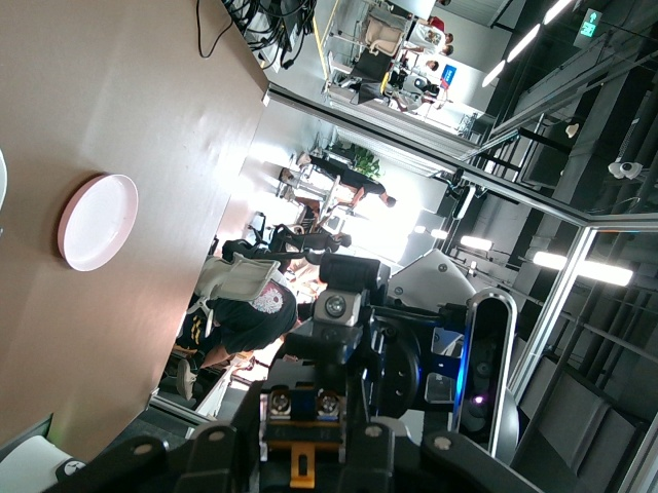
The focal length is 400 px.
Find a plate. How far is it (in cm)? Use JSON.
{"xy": [99, 216], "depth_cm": 71.8}
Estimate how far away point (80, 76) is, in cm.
56.0
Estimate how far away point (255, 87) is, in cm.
125.4
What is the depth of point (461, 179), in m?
1.368
